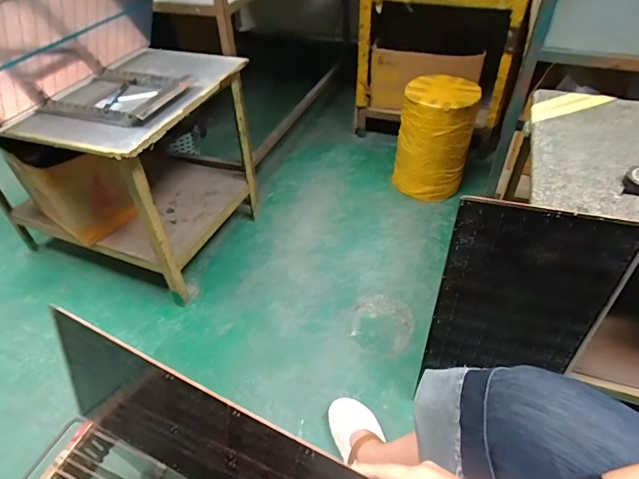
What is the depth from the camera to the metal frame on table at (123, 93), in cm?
92.8
